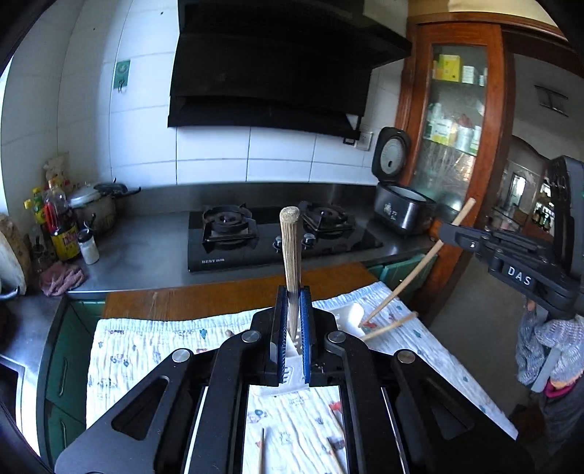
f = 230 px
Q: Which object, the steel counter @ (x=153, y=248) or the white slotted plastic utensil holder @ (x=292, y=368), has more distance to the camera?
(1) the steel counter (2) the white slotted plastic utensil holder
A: 1
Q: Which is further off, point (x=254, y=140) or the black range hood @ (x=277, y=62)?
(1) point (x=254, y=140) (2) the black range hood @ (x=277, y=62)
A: 1
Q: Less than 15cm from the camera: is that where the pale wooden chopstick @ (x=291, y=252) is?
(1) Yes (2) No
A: 1
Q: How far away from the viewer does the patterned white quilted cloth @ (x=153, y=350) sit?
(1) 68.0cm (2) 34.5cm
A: 2
